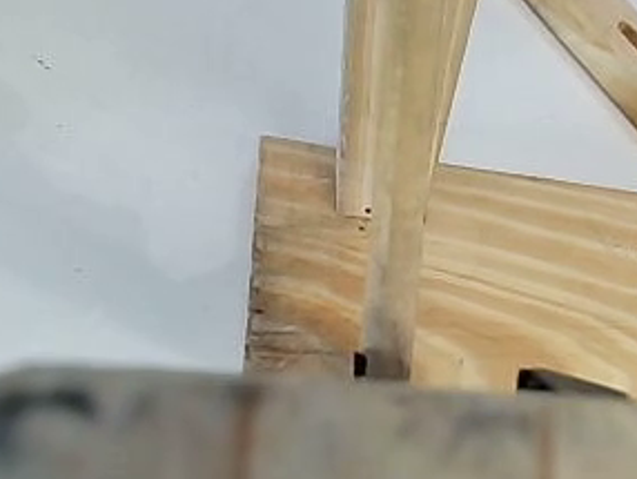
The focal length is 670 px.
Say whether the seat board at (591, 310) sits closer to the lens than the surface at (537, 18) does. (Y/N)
Y.
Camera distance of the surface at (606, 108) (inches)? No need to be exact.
12 in.
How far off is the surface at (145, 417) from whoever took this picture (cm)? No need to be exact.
8 cm.
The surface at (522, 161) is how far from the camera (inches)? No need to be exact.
11 in.
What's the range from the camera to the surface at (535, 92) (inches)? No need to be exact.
12 in.
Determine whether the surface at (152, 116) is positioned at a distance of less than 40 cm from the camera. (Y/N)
Y.
